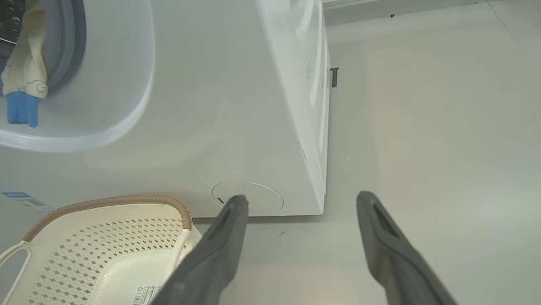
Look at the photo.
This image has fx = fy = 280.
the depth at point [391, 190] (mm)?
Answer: I'd say 456 mm.
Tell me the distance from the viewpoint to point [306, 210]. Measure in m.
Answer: 0.430 m or so.
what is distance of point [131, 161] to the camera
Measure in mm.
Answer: Its depth is about 388 mm.
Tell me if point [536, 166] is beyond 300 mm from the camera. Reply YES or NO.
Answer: YES
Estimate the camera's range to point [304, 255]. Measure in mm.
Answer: 431 mm or so.
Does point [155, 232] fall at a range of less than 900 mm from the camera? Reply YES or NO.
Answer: YES
